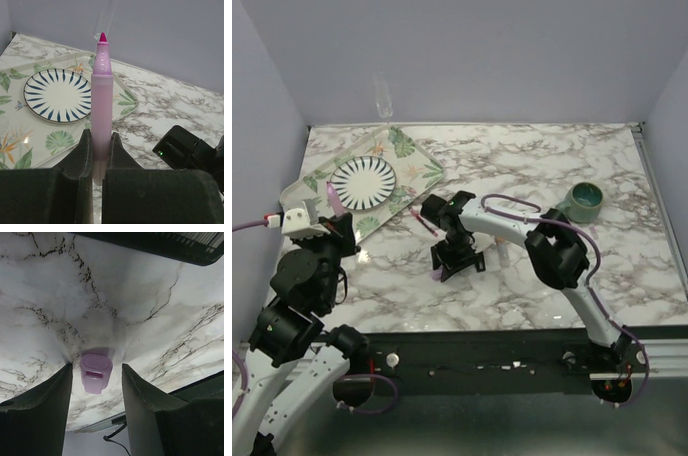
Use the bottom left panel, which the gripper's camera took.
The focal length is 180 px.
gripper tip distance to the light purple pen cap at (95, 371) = 1.7 cm
